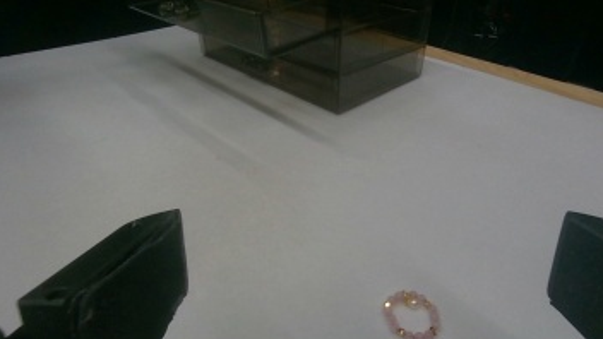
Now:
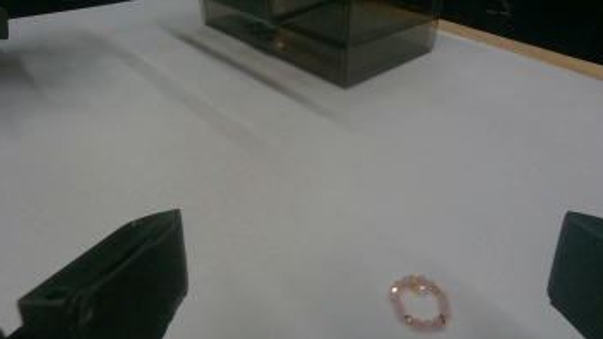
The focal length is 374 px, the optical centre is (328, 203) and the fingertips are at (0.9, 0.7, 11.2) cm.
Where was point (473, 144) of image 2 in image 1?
[463, 165]
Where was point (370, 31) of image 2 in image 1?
[361, 60]
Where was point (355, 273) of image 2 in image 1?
[349, 289]
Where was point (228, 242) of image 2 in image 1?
[226, 260]
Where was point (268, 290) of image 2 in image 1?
[264, 304]
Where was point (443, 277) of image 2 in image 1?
[434, 291]
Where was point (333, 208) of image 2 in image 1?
[328, 227]
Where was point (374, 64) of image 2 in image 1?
[365, 90]
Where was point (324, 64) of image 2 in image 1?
[318, 91]
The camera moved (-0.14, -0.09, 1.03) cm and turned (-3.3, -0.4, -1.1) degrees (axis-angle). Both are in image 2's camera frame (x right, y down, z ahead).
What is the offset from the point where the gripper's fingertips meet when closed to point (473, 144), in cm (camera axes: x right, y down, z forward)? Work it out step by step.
Same point in image 1: (463, 165)
Lens distortion: small
With the camera's turn undone = (463, 165) rotated by (3.3, 0.4, 1.1) degrees = (468, 146)
Disparity in x = 468 - 473 = -5 px, too small to triangulate
Estimated depth ≈ 26.2 cm
Right of the camera = (x - centre x) × depth / focal length = (473 - 328) × 26.2 / 374 = 10.2 cm
Down from the camera = (y - centre y) × depth / focal length = (144 - 203) × 26.2 / 374 = -4.1 cm
Offset = (right, down, depth) - fingertips = (10.2, -4.1, 26.2) - (0.9, 0.7, 11.2) = (9.3, -4.8, 15.0) cm
Would the fingertips close on that exact spot? no
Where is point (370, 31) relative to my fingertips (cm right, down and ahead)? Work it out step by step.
Same point in image 1: (361, 60)
Lens distortion: small
With the camera's turn undone = (361, 60) rotated by (3.3, 0.4, 1.1) degrees = (367, 35)
Disparity in y = 35 - 31 = 4 px, too small to triangulate
Estimated depth ≈ 30.4 cm
Right of the camera = (x - centre x) × depth / focal length = (370 - 328) × 30.4 / 374 = 3.4 cm
Down from the camera = (y - centre y) × depth / focal length = (31 - 203) × 30.4 / 374 = -14.0 cm
Offset = (right, down, depth) - fingertips = (3.4, -14.0, 30.4) - (0.9, 0.7, 11.2) = (2.5, -14.7, 19.2) cm
Would the fingertips close on that exact spot? no
